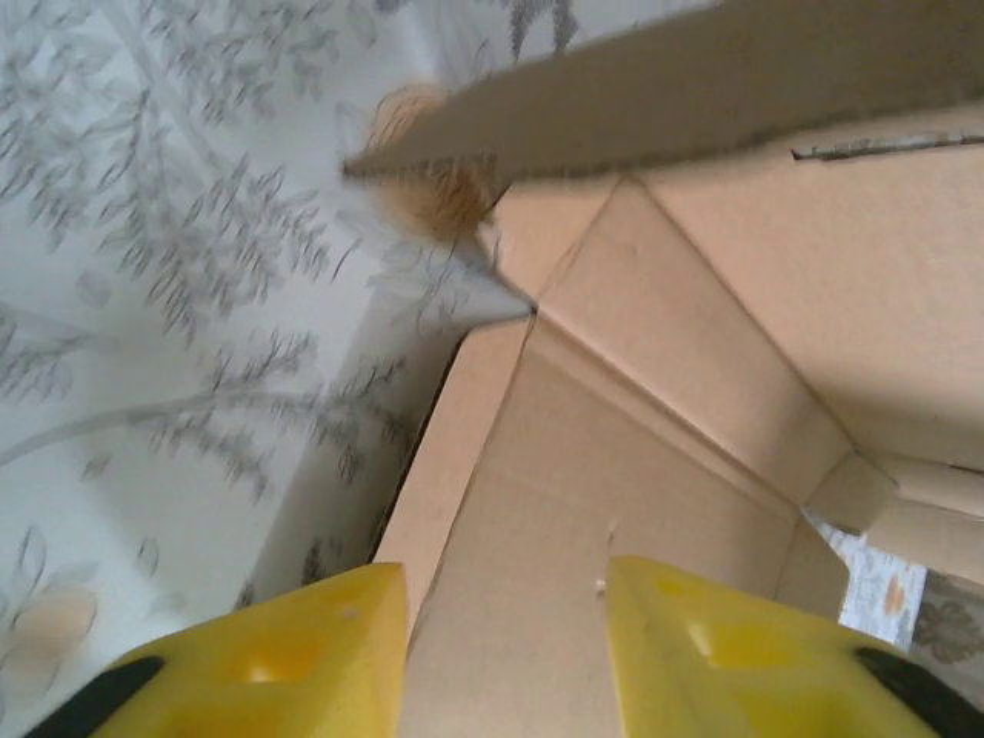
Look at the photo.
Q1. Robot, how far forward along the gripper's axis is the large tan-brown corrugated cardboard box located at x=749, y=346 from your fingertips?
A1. Looks like 16.5cm.

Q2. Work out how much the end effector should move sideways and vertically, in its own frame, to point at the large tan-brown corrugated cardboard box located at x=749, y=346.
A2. To center the large tan-brown corrugated cardboard box located at x=749, y=346 on the tool axis, the gripper moves 10.6cm to the right and 3.1cm down.

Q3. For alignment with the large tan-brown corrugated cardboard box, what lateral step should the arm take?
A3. For the large tan-brown corrugated cardboard box: 10.6cm to the right.

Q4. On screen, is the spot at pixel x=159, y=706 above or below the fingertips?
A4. The spot at pixel x=159, y=706 appears below the fingertips in the photo.

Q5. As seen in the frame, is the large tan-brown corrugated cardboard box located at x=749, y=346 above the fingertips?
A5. Yes.

